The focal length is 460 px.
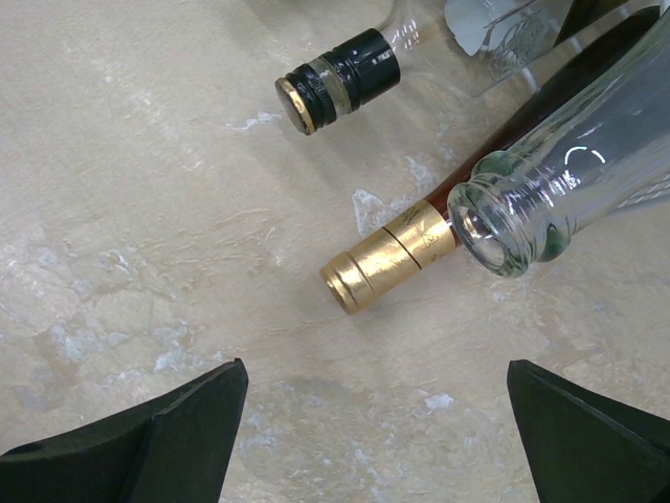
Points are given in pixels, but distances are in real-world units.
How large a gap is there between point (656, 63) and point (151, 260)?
0.766ft

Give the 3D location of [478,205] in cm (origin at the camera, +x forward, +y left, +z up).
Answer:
(11.1, -3.6, 1.1)

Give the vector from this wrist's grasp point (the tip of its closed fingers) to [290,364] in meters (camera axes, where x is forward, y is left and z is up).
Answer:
(0.105, 0.037, -0.023)

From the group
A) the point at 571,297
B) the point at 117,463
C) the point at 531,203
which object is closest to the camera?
the point at 117,463

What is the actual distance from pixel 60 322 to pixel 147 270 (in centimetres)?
4.8

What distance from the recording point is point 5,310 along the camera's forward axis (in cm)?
24.0

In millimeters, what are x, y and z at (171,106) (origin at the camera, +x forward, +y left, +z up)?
(255, 87, 78)

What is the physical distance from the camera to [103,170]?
9.83 inches

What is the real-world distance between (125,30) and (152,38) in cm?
1.4

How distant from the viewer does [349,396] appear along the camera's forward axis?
0.824 feet

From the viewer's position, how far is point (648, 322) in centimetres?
27.1

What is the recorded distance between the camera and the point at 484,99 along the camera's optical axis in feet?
0.894

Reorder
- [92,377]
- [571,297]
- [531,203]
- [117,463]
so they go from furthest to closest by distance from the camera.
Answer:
[571,297], [92,377], [531,203], [117,463]

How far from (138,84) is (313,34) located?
0.100m

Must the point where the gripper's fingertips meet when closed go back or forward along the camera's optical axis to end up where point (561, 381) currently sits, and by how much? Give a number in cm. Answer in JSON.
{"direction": "back", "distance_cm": 3.6}

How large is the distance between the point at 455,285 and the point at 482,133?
3.72 inches

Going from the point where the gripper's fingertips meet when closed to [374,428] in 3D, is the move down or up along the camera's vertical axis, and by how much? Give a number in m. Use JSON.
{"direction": "down", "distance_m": 0.061}

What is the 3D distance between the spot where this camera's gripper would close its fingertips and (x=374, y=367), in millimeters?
112

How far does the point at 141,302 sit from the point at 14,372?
0.067m

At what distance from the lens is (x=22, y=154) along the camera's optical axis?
0.810 ft

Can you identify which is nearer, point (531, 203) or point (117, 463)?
point (117, 463)

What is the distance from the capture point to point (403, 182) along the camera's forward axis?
26.4 cm

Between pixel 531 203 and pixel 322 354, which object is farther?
pixel 322 354

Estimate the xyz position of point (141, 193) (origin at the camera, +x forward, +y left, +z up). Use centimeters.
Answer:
(25.0, 10.1, 3.0)

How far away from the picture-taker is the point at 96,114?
25.2cm

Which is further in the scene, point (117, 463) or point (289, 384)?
point (289, 384)

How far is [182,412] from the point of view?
101mm
